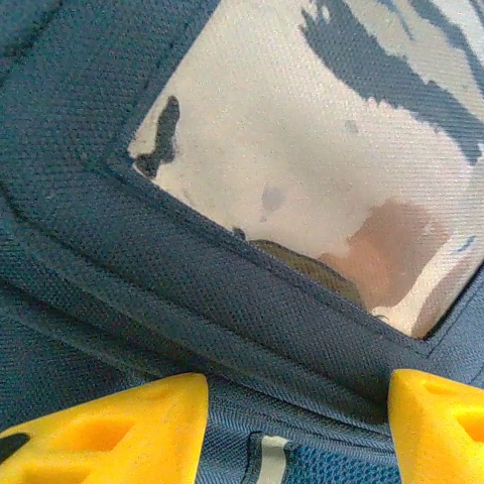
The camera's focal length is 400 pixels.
Depth aside, aligning with the pale grey reflective strip at (x=273, y=458) needs a move of 0.2 inches left and 0.8 inches down.
